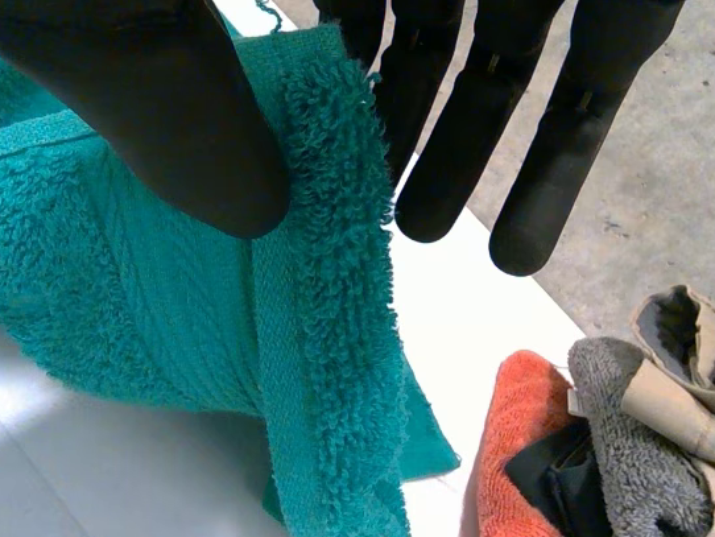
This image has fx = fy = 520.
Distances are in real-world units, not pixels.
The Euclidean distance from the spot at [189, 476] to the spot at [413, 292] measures 246 mm.
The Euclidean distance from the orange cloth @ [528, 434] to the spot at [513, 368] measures 84 mm.
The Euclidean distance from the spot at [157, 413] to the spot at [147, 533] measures 45 mm.
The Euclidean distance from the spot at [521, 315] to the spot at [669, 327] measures 199 mm.
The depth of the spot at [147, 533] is 179 mm.
